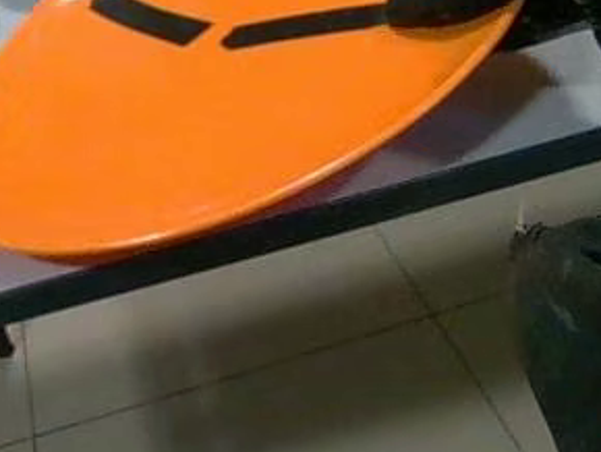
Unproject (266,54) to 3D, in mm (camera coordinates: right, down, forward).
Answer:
(-14, -67, 330)

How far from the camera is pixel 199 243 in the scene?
0.28m

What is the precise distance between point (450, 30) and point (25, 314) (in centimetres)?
17.1

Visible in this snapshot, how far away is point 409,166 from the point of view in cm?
29.6

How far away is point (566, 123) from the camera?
0.990ft

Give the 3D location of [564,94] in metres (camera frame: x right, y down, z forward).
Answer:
(0.093, -0.047, 0.314)

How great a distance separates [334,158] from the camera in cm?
25.0

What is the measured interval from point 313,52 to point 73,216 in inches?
4.37

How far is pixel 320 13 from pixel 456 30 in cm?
7.1

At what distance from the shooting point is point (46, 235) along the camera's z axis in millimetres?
264

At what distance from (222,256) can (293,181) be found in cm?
4.9

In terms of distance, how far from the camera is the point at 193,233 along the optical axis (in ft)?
0.81

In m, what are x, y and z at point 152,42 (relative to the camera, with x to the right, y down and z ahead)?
(-0.065, -0.080, 0.360)

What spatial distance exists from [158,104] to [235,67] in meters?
0.03

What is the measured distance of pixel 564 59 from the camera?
0.33 meters

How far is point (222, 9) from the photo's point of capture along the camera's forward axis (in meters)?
0.36

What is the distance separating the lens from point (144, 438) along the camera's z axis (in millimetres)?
954

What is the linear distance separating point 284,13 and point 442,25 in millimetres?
81
